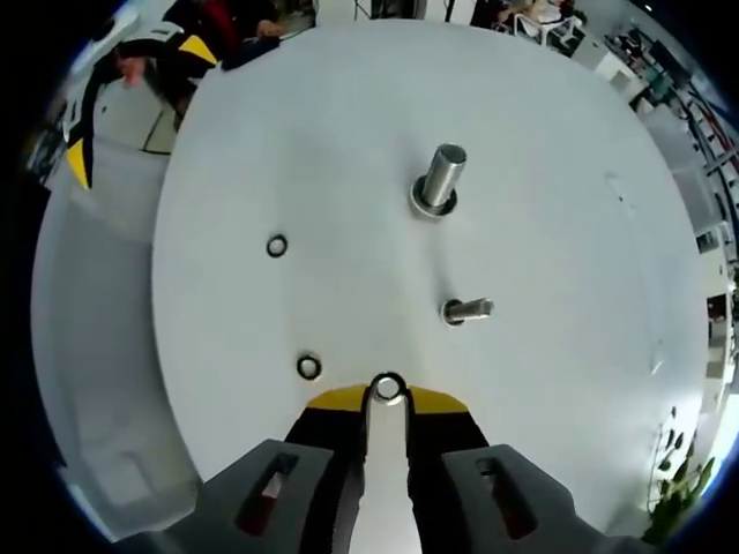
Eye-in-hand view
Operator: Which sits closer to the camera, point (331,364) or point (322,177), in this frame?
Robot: Point (331,364).
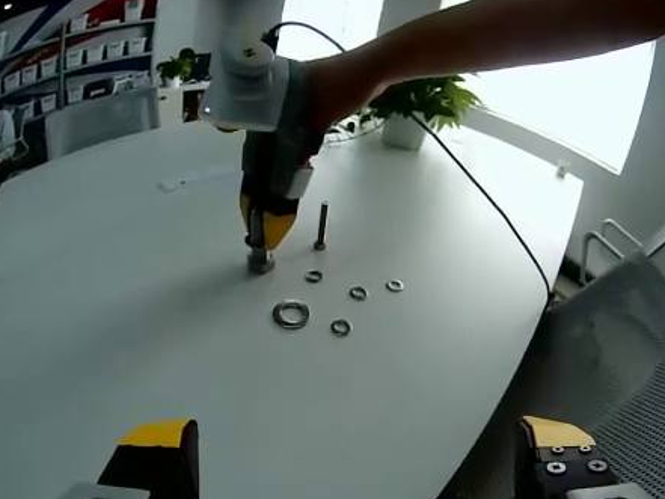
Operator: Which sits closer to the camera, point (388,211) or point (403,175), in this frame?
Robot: Point (388,211).
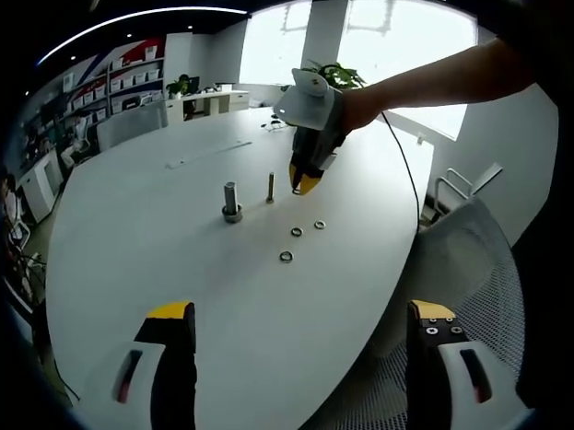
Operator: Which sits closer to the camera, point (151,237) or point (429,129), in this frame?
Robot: Point (151,237).
